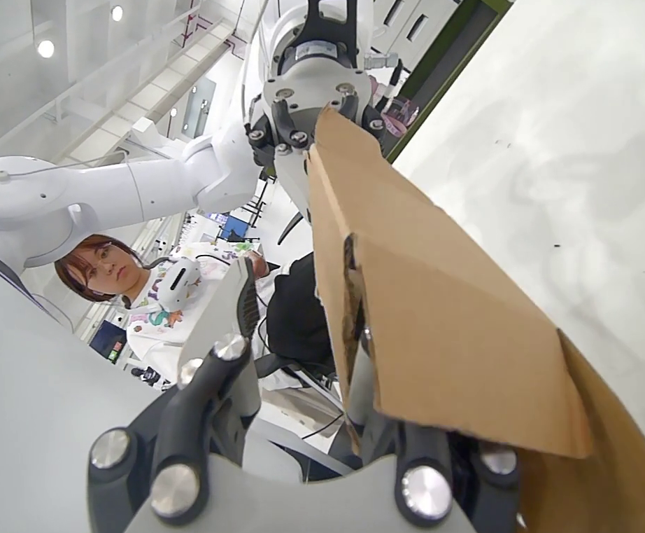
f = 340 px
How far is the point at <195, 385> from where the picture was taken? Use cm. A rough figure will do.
Around 7 centimetres.
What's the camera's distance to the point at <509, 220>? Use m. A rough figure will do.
Around 0.29 metres.
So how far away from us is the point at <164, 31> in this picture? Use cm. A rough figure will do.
Around 480 centimetres.
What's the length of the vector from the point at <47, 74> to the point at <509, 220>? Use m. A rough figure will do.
Around 5.60 metres.
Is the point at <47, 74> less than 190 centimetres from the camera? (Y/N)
N.
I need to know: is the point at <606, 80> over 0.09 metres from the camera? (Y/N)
Y.
